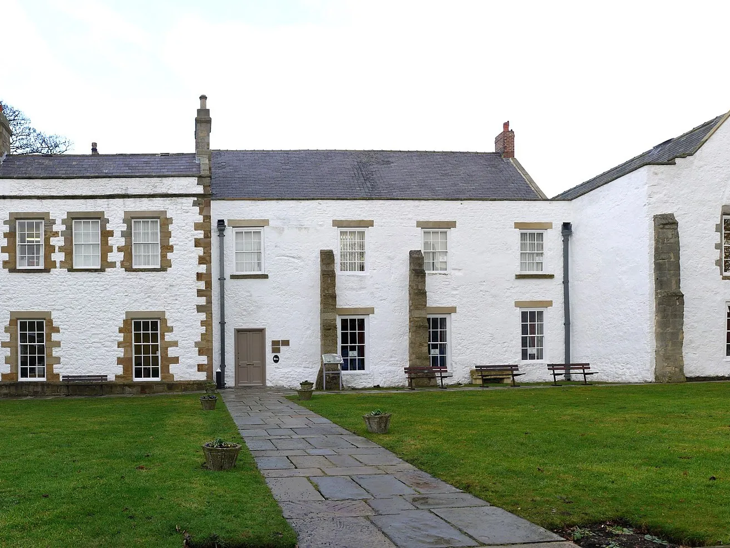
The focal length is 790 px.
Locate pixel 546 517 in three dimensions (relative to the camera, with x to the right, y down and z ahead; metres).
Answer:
(1.60, 2.14, 6.81)

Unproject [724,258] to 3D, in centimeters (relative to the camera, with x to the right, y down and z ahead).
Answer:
(1123, -50, 2373)

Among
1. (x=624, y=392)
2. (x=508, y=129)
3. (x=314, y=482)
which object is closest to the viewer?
(x=314, y=482)

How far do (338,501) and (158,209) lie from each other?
62.6ft

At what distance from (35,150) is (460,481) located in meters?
32.5

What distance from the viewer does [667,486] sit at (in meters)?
7.88

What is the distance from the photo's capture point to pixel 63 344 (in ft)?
82.9

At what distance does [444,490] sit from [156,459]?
4119 millimetres

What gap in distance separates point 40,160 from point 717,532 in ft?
85.6

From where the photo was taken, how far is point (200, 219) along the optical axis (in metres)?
25.4

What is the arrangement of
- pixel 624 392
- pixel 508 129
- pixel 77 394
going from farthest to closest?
pixel 508 129 → pixel 77 394 → pixel 624 392

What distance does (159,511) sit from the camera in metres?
7.25

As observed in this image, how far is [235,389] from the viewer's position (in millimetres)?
25081

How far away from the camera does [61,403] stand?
21.3 metres

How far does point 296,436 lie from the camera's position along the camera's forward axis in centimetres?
1311

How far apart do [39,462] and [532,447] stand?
6423 mm

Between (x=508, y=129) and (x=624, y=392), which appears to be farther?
(x=508, y=129)

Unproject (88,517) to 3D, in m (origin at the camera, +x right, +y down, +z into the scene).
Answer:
(-2.41, 2.14, 7.12)

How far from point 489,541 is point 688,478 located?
332 centimetres

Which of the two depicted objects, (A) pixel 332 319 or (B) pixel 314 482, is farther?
(A) pixel 332 319

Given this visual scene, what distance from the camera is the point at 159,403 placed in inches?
819

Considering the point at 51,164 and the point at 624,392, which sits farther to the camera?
the point at 51,164

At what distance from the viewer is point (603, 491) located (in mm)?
7767
